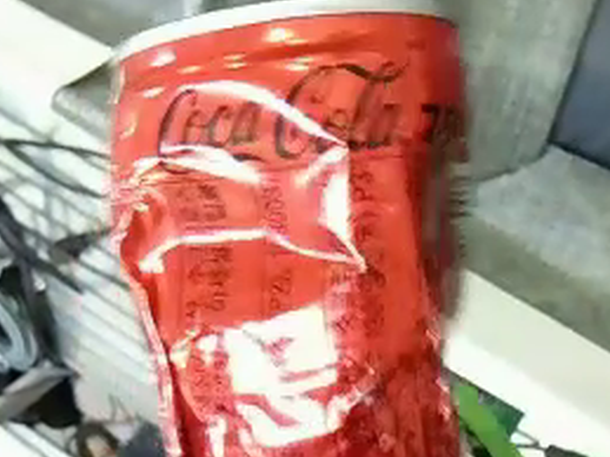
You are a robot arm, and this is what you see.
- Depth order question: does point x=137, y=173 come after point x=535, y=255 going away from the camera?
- no
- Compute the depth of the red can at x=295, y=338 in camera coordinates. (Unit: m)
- about 0.103 m
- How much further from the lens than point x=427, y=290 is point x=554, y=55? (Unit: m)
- about 0.181 m
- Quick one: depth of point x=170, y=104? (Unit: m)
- about 0.103 m
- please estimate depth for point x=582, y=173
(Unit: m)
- about 0.305 m
